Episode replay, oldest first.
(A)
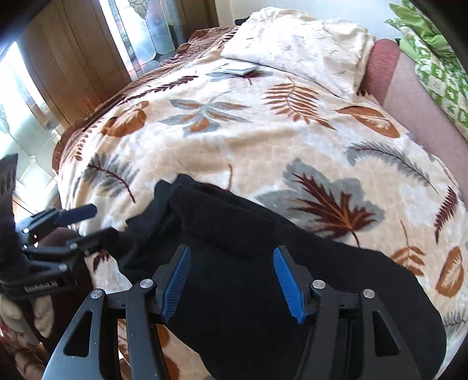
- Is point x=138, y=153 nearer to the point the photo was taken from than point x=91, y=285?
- No
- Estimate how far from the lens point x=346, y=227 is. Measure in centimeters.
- 18.0 centimetres
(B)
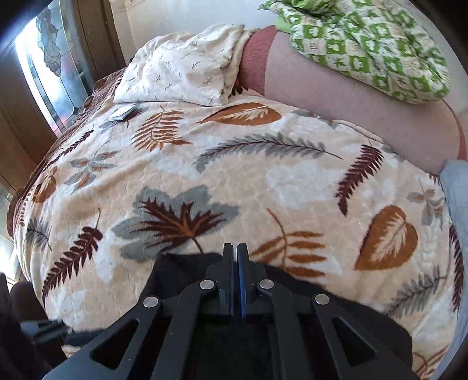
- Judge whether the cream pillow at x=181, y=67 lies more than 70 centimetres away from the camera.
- No
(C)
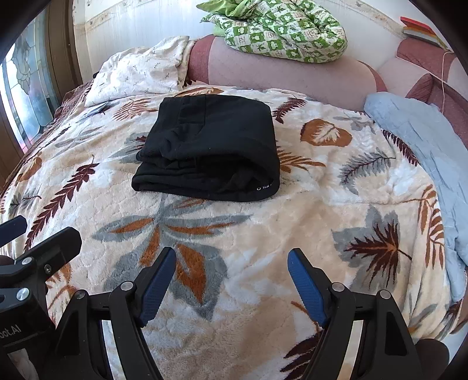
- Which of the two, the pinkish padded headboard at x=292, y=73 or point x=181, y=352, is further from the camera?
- The pinkish padded headboard at x=292, y=73
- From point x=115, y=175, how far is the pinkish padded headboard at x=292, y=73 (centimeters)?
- 57.6 centimetres
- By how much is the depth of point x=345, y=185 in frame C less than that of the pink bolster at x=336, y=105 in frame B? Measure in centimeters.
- 10.7 centimetres
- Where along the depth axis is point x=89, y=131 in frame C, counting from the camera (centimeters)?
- 31.4 centimetres
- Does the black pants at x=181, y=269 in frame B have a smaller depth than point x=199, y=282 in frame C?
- No
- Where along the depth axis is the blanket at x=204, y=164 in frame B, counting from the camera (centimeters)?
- 27.9 centimetres
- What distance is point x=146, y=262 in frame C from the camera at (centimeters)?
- 14.7 centimetres
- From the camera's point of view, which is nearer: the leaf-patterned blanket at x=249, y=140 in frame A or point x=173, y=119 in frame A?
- The leaf-patterned blanket at x=249, y=140 in frame A
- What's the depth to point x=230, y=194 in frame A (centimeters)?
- 19.9 centimetres
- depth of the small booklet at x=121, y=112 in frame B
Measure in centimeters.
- 37.8 centimetres
